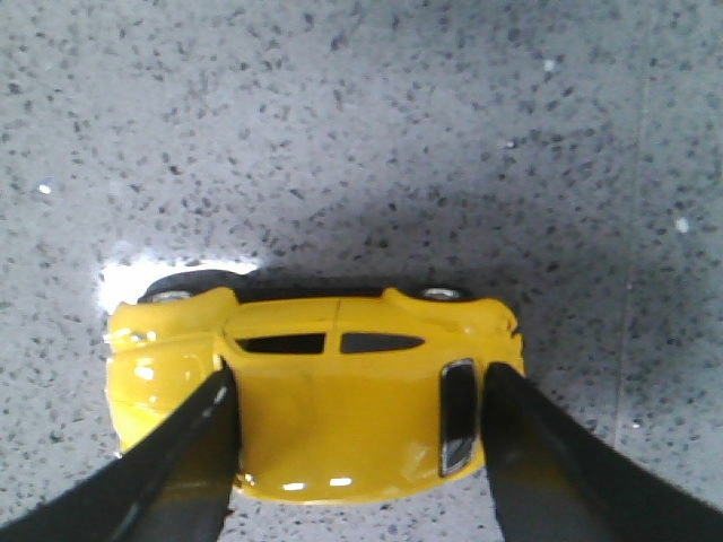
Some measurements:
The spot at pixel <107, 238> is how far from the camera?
15.0cm

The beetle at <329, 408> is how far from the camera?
11.6cm

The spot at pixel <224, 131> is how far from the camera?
14.4cm

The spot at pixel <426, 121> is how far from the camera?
14.3cm

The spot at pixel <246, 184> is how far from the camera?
14.6cm

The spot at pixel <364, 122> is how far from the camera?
14.3cm

